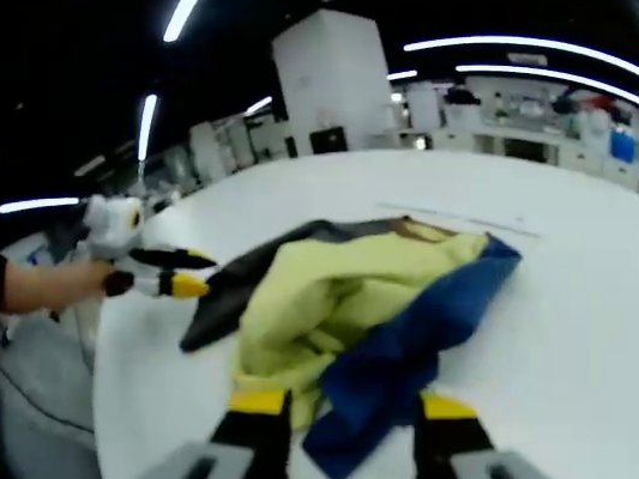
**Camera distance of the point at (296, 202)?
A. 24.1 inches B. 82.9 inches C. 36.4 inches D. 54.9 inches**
A. 24.1 inches

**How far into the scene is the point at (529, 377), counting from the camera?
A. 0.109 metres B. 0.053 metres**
A. 0.109 metres

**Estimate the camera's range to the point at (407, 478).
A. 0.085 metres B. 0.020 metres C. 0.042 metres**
A. 0.085 metres

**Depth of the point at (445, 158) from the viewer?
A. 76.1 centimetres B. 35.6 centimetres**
A. 76.1 centimetres

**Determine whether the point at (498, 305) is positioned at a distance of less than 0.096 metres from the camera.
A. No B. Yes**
A. No

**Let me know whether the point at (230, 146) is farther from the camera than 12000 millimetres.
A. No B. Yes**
A. No

